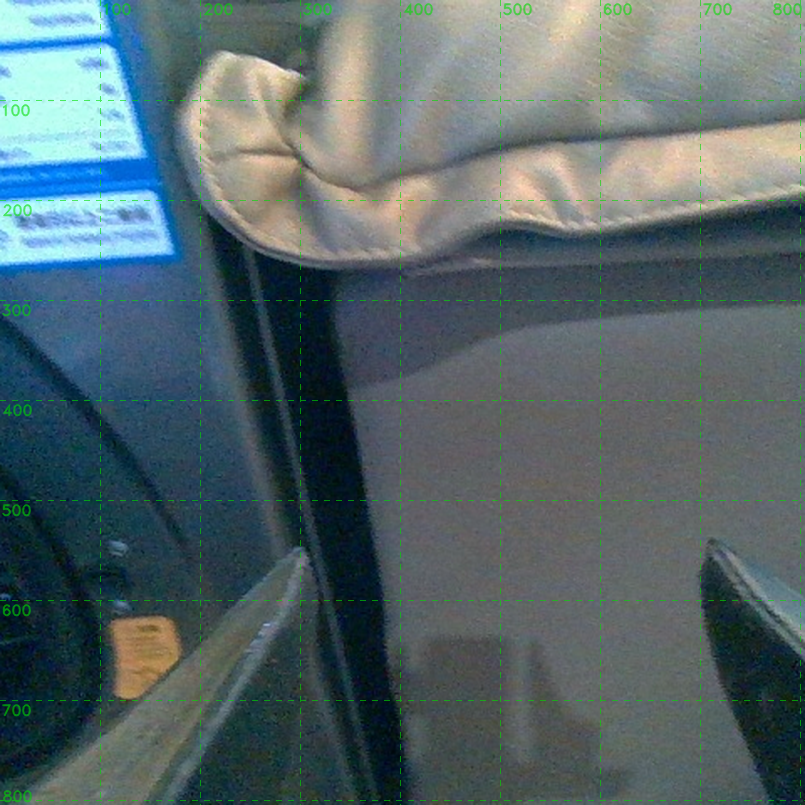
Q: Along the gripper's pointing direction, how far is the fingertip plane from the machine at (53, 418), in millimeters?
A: Approx. 137 mm.
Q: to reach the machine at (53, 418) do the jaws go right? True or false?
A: False.
